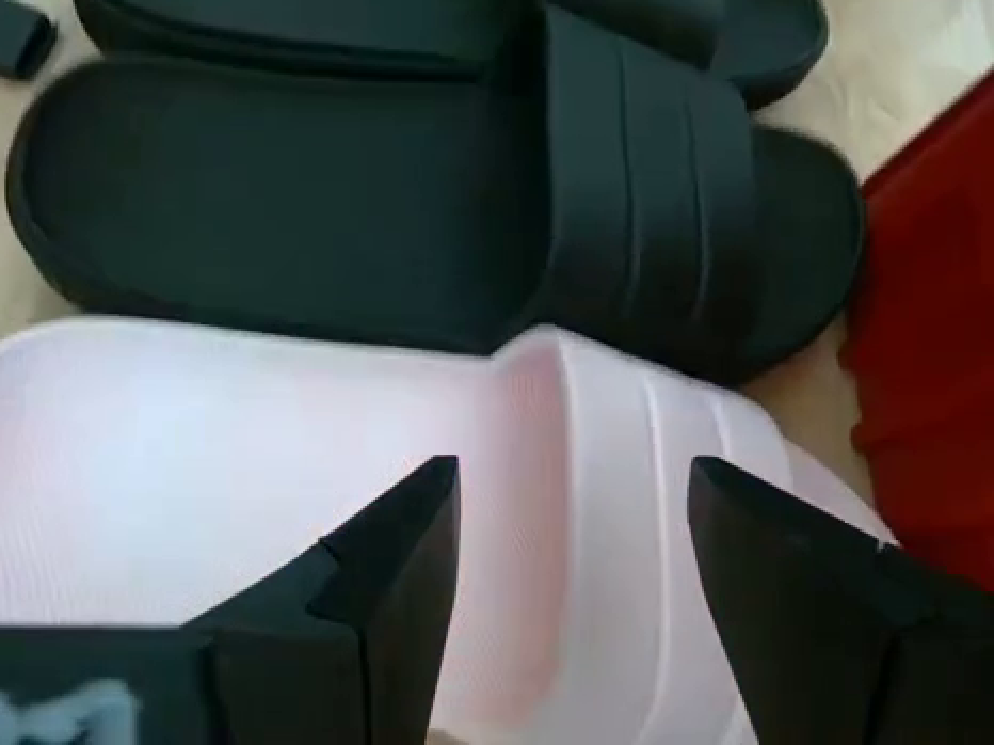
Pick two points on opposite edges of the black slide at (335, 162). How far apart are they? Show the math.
Actual size ≈ 26.3 cm
Edge pixels: (21, 128), (863, 220)
Apparent size = √((863 − 21)² + (220 − 128)²) = 847 px
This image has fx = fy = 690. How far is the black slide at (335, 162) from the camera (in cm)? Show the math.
Distance = focal length × actual size ÷ apparent size = 690 × 26.3 ÷ 847 = 21.4 cm
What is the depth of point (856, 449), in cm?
23.9
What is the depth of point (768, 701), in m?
0.080
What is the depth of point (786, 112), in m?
0.294
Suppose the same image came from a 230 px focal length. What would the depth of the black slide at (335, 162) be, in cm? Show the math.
Distance = focal length × actual size ÷ apparent size = 230 × 26.3 ÷ 847 = 7.1 cm
